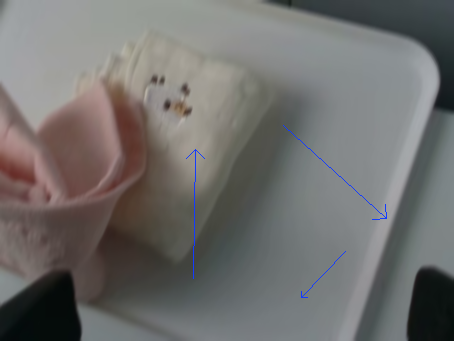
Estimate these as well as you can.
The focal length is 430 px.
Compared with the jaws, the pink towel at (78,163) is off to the left.
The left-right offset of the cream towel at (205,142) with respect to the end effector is 0.018 metres left.
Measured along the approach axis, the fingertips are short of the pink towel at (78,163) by 0.172 metres.
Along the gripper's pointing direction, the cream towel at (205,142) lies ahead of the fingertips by 0.180 metres.
